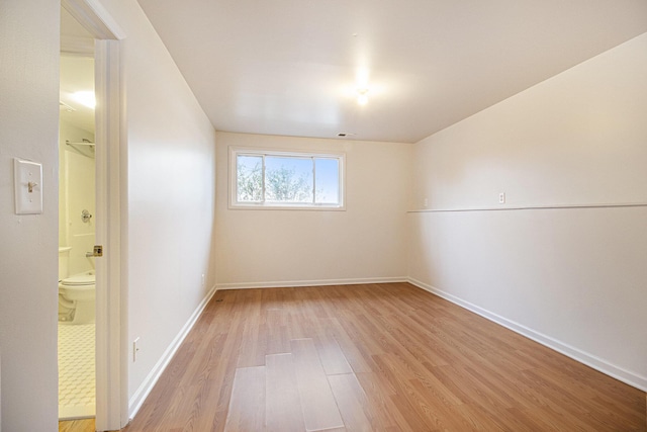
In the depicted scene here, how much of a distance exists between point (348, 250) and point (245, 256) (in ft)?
5.33

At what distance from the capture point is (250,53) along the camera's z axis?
2.01m

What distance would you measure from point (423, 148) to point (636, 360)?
3267mm

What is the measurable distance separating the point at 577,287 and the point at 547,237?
449 millimetres

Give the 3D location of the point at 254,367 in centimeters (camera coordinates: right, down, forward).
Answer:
(-52, 113, 197)

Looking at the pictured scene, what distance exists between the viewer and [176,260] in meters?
2.21

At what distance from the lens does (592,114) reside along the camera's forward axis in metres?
2.04

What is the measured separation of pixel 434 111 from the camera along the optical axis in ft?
10.3

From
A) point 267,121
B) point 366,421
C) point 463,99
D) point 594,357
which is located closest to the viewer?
point 366,421

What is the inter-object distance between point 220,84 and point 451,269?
3469 mm

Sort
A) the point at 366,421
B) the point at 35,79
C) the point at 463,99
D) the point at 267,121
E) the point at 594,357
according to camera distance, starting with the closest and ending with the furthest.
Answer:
1. the point at 35,79
2. the point at 366,421
3. the point at 594,357
4. the point at 463,99
5. the point at 267,121

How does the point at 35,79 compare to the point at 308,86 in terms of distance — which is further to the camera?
the point at 308,86

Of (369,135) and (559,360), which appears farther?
(369,135)

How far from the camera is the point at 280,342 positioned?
2367 millimetres

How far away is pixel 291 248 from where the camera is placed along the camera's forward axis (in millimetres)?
4160

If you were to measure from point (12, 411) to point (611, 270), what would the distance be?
3.06 metres

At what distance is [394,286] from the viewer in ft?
13.9

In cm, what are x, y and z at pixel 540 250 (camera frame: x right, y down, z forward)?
(195, 31, 239)

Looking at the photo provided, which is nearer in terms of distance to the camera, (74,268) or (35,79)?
(35,79)

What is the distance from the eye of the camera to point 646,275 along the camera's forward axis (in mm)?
1733

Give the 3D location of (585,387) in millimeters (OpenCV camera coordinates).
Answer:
(1724, 1130, 1744)

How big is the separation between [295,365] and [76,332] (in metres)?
2.18

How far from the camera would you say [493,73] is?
227 centimetres
